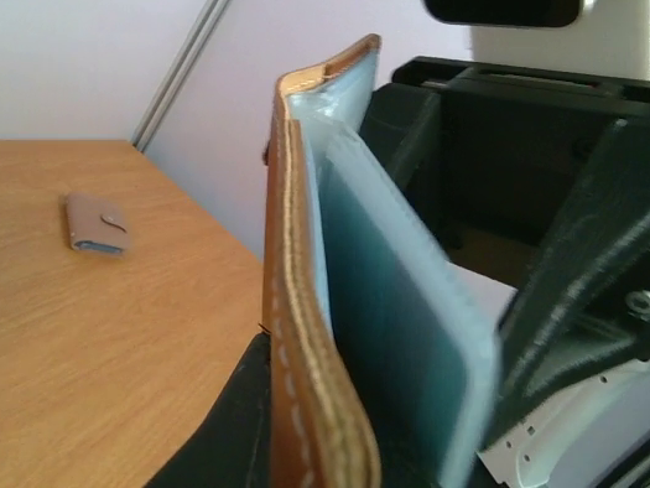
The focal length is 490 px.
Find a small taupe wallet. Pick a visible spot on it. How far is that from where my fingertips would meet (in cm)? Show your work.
Where the fingertips would meet: at (295, 359), depth ≈ 9.5 cm
Small taupe wallet: at (95, 226), depth ≈ 64.7 cm
Ahead = object depth - fingertip depth = 64.7 - 9.5 = 55.2 cm
Right of the fingertips ≈ -26.3 cm
Down from the fingertips ≈ 1.8 cm
Total distance = √(ahead² + right² + down²) = √(55.2² + (-26.3)² + 1.8²) = 61.2 cm
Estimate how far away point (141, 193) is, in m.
0.830
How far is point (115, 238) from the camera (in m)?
0.652
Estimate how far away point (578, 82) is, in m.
0.140
